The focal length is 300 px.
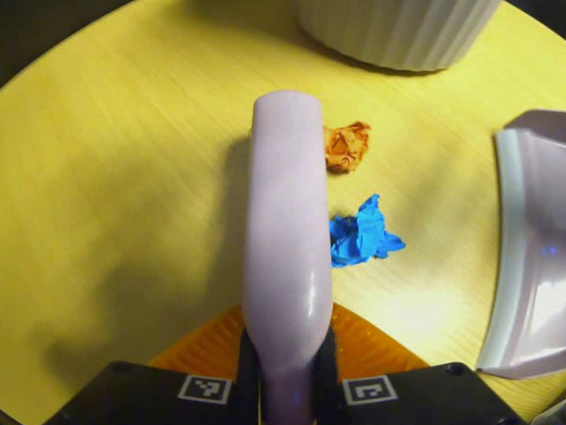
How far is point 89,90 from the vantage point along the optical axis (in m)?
0.237

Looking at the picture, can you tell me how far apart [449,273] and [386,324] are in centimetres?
6.2

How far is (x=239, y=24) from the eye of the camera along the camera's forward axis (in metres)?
0.259

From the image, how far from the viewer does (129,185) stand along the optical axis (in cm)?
21.1

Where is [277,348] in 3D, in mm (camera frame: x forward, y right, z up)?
(103, -2, -60)

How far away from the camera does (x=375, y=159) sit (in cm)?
21.3

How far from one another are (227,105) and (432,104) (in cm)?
18.4

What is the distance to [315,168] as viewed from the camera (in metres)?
0.131

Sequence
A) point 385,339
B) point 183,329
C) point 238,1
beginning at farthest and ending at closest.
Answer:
point 238,1 > point 183,329 > point 385,339

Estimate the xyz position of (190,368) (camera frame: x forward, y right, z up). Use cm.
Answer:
(9.1, -3.3, -6.6)

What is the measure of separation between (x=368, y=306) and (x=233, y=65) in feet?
0.841

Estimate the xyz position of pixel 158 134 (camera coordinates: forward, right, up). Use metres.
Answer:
(0.222, -0.104, 0.070)

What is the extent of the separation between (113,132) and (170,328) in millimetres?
189

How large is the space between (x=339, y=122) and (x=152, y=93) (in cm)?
17.4

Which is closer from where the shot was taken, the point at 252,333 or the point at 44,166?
the point at 252,333

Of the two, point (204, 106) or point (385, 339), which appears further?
point (204, 106)

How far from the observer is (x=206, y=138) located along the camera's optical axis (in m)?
0.220

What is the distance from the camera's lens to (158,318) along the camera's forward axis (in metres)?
0.185

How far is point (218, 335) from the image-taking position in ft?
0.373

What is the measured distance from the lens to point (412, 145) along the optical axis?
0.216m

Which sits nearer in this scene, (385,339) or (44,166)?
(385,339)

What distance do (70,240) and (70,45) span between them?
28.4cm

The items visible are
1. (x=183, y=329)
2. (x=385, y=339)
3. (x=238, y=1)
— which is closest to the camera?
(x=385, y=339)
